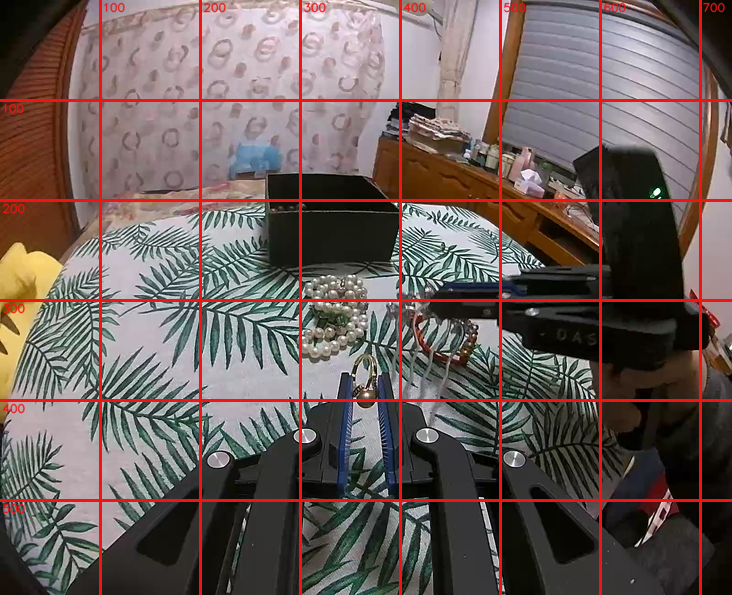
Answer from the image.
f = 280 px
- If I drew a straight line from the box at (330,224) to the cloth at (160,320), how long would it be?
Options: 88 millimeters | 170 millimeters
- 170 millimeters
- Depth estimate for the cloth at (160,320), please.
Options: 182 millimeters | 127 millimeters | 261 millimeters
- 182 millimeters
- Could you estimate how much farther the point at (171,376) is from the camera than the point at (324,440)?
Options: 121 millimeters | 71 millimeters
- 71 millimeters
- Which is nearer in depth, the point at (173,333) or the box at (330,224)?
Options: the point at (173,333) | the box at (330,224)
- the point at (173,333)
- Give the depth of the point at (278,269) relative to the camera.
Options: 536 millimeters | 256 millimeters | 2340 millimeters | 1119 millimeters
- 256 millimeters
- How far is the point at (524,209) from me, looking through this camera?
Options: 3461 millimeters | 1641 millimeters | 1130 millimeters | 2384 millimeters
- 1130 millimeters
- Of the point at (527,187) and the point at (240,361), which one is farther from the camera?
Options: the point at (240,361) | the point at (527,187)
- the point at (527,187)
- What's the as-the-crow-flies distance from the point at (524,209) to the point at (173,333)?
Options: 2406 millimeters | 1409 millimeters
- 1409 millimeters
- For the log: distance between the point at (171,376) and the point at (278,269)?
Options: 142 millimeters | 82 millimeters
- 142 millimeters
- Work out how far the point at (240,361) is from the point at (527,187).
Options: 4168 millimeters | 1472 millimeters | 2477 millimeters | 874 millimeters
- 1472 millimeters
